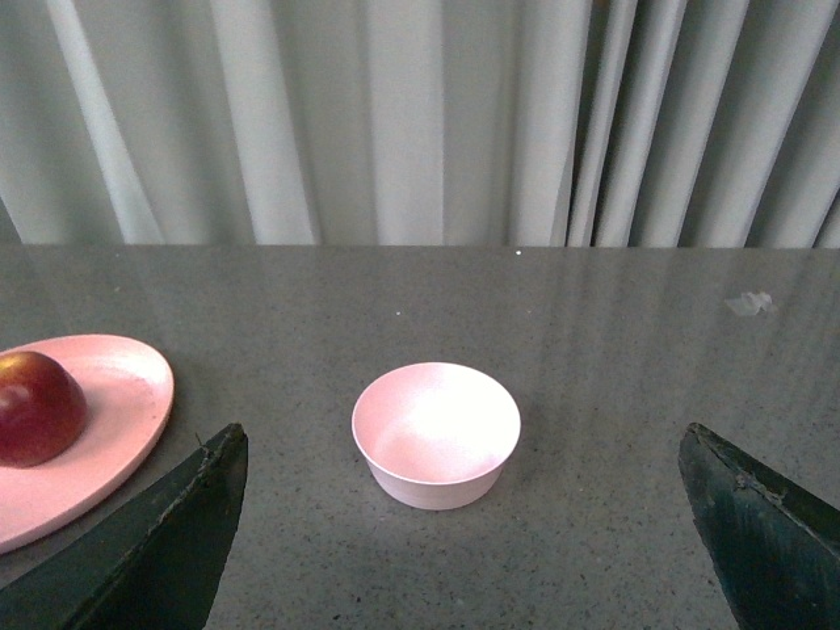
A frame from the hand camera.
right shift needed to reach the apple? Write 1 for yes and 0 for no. 0
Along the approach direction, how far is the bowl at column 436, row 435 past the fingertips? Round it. 24 cm
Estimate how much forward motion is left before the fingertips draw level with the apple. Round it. 21 cm
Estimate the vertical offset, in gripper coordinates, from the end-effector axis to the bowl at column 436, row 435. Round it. down by 22 cm
